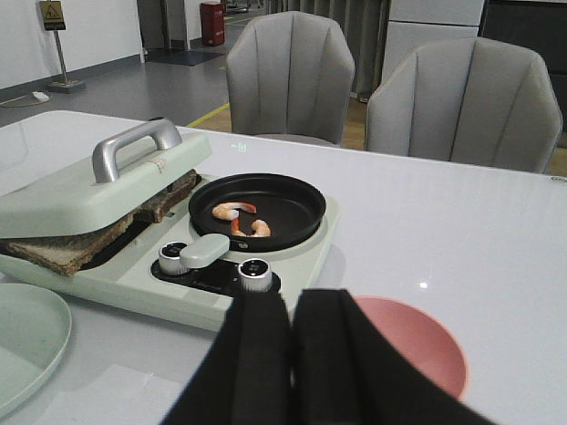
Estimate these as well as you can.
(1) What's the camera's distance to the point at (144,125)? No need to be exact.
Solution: 50 centimetres
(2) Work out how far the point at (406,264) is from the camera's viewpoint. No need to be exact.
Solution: 56 centimetres
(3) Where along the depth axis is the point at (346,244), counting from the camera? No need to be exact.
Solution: 60 centimetres
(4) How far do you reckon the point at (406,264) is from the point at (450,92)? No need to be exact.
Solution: 84 centimetres
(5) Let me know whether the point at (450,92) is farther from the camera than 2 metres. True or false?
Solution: false
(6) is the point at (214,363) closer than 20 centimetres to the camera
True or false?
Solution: true
